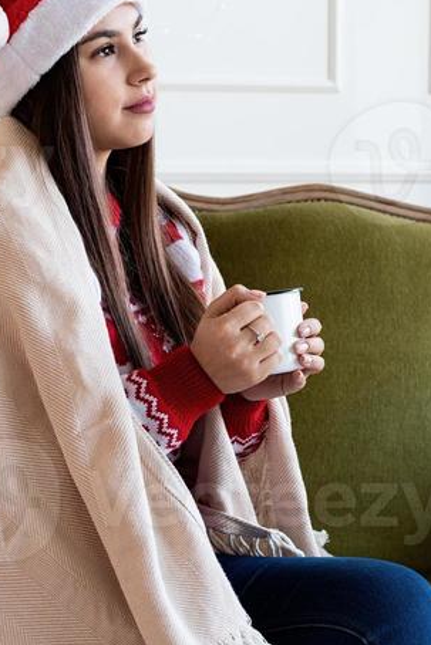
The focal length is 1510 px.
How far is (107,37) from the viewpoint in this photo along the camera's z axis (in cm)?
155

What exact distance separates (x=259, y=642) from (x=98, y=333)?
31 cm

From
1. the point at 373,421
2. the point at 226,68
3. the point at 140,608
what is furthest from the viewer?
the point at 226,68

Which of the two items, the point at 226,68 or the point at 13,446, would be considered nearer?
the point at 13,446

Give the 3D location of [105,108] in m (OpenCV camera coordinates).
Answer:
(-0.11, -0.22, 1.55)

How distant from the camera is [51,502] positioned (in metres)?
1.39

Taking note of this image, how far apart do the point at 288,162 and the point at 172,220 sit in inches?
48.6

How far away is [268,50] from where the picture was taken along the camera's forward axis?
2971 millimetres

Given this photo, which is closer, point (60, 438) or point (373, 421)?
point (60, 438)

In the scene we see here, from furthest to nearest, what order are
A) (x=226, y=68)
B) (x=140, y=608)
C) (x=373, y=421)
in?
(x=226, y=68) > (x=373, y=421) > (x=140, y=608)

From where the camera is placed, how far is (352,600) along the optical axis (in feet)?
4.88

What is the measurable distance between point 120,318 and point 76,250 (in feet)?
0.38

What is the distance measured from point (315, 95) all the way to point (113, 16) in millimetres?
1492

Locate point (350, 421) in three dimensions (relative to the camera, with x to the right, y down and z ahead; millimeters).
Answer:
(186, 135, 2086)

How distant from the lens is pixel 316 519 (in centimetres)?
204

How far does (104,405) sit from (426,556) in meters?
0.85

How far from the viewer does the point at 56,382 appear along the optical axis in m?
1.37

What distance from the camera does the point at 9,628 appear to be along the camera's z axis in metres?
1.37

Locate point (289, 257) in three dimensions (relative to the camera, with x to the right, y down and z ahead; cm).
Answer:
(10, -9, 212)

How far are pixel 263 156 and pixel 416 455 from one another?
103cm

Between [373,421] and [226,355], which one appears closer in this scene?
[226,355]

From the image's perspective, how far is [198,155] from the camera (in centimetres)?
294

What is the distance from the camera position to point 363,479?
2.08 m
